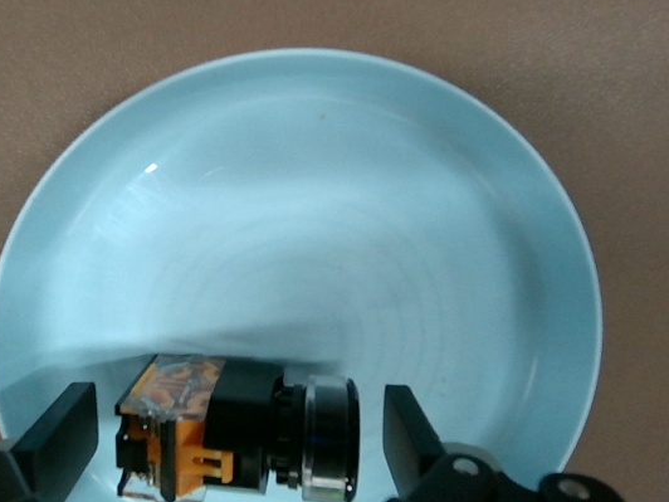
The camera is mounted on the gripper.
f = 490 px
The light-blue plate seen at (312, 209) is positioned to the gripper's right.
